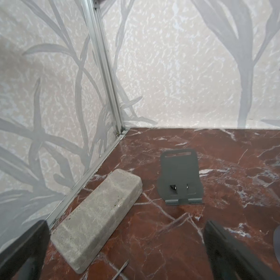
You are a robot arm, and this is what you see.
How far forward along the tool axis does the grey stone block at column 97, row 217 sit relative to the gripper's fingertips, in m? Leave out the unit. 0.105
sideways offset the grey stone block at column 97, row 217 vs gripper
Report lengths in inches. 1.7 to the left
